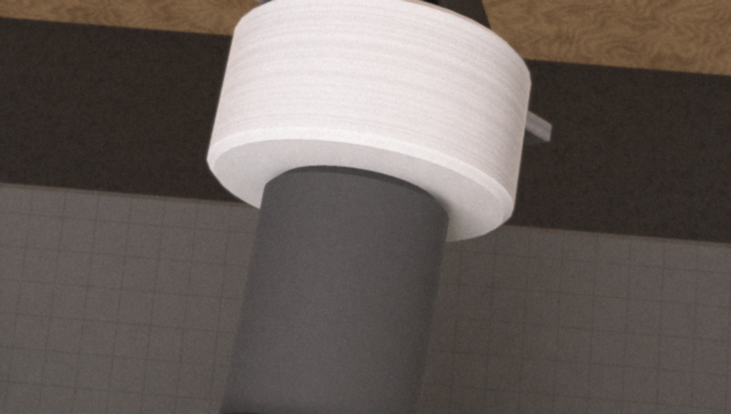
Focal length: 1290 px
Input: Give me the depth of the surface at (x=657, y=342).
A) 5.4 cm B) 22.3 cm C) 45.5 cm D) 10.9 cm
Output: C
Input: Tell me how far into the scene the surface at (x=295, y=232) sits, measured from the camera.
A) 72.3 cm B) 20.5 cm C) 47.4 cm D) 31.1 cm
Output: D
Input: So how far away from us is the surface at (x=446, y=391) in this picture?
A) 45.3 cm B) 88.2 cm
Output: A
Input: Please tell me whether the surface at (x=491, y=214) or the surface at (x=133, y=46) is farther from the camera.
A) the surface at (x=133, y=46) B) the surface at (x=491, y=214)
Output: A
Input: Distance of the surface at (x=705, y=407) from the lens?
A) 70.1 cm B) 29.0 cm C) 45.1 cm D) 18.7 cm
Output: C
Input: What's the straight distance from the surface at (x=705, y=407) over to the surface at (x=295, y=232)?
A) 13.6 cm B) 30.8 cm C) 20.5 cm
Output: C
